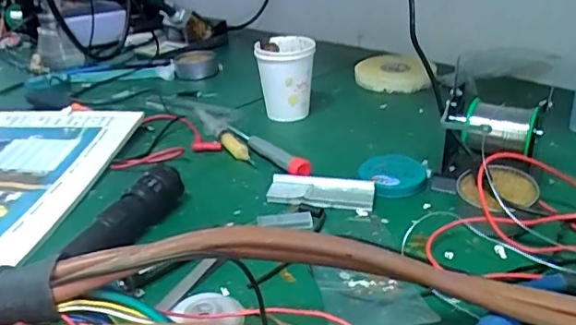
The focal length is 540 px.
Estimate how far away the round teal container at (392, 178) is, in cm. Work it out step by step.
Edge pixels: (358, 175), (427, 175)
Actual size ≈ 6.6 cm
Size in pixels = 427 − 358 = 69 px
Distance from the camera = focal length × actual size ÷ size in pixels = 540 × 6.6 ÷ 69 = 51.7 cm
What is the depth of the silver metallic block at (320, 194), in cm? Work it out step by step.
Edge pixels: (269, 187), (375, 196)
Actual size ≈ 9.8 cm
Size in pixels = √((375 − 269)² + (196 − 187)²) = 106 px
Distance from the camera = focal length × actual size ÷ size in pixels = 540 × 9.8 ÷ 106 = 49.9 cm
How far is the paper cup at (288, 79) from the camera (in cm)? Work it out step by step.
Edge pixels: (284, 35), (284, 122)
Actual size ≈ 10.6 cm
Size in pixels = 122 − 35 = 87 px
Distance from the camera = focal length × actual size ÷ size in pixels = 540 × 10.6 ÷ 87 = 65.8 cm
